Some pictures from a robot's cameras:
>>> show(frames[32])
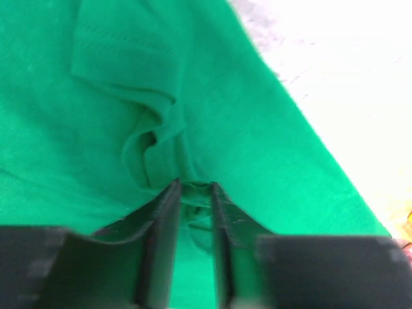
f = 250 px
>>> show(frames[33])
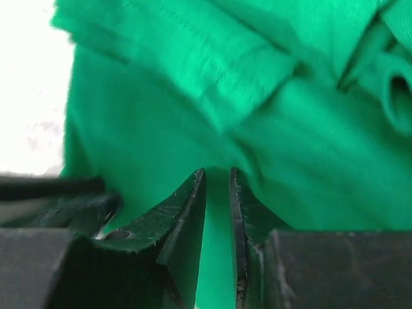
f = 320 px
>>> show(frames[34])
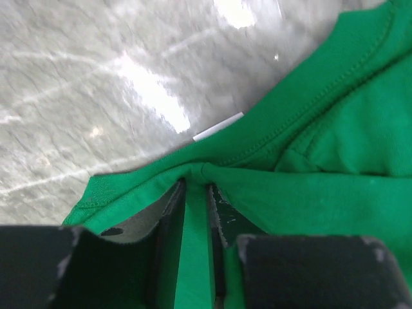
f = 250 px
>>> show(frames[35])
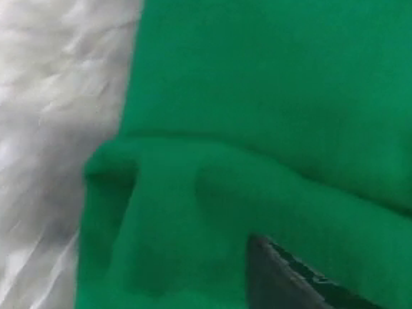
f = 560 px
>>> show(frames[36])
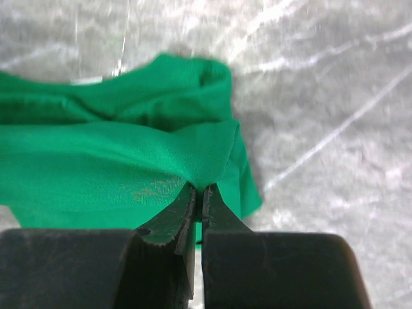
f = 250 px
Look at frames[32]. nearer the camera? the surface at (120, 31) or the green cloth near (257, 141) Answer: The surface at (120, 31)
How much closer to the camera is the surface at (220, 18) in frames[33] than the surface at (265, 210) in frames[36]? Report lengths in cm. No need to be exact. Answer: 13cm
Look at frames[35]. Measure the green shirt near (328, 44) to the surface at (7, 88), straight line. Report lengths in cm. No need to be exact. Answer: 10cm
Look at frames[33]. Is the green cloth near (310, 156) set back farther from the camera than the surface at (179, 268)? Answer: Yes
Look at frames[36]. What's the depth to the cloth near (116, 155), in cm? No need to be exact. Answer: 18cm
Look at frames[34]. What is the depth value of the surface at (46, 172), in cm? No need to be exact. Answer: 17cm
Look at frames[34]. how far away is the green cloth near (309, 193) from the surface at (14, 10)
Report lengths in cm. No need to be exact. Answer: 19cm
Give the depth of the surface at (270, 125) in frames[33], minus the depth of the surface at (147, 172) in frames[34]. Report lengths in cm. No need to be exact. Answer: -3cm
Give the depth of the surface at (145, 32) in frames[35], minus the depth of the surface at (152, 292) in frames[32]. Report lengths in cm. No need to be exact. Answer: 8cm
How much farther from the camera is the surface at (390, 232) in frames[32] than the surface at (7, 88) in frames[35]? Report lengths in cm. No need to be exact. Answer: 28cm
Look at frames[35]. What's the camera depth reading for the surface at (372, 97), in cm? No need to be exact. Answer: 18cm
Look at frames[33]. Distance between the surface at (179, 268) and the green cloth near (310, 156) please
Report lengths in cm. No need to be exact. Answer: 7cm
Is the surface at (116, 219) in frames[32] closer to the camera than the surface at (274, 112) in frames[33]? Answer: No
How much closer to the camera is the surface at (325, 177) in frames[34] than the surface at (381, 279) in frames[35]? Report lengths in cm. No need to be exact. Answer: 4cm
